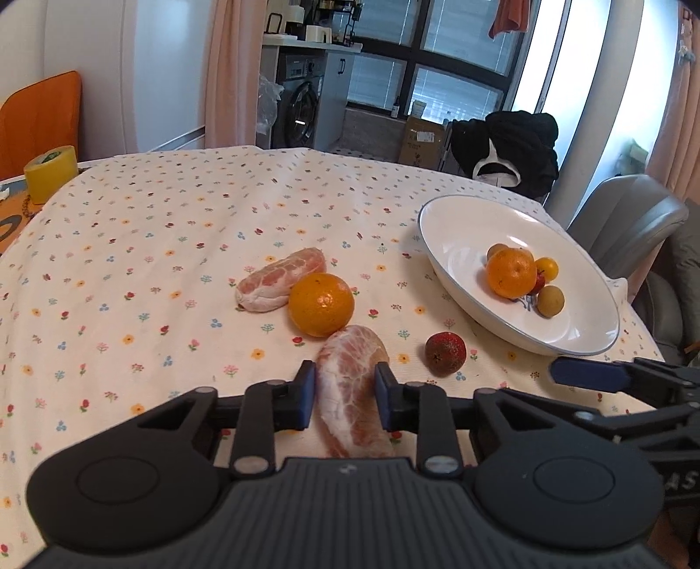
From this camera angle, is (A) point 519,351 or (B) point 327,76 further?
(B) point 327,76

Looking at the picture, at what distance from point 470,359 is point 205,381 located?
0.533ft

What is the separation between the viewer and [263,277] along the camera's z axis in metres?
0.202

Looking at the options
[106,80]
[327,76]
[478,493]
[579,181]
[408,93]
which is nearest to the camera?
[478,493]

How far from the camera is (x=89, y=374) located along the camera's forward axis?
14.1cm

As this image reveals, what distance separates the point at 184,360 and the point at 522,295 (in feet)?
0.820

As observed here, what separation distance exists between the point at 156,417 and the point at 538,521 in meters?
0.092

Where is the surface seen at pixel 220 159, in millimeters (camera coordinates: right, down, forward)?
(-167, -176, 381)

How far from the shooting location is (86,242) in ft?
0.724

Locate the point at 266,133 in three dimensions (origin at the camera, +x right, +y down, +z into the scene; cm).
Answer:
(-37.9, -74.3, 136.5)

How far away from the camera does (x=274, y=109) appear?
1.262 meters

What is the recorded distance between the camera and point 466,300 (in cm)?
19.8

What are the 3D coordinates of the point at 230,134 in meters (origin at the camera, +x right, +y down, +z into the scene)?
(-0.419, -0.568, 1.020)

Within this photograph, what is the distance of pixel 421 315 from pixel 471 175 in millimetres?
1008

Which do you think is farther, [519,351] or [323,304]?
[519,351]

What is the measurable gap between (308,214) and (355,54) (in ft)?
8.332

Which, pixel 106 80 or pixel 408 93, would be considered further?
pixel 408 93

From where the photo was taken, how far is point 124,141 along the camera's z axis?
664mm

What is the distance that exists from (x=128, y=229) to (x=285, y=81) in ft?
4.666

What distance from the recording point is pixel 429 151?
218.0cm

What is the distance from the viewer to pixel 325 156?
0.406 meters

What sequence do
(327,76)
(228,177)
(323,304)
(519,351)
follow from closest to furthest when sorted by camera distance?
1. (323,304)
2. (519,351)
3. (228,177)
4. (327,76)

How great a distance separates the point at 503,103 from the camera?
208.2 cm
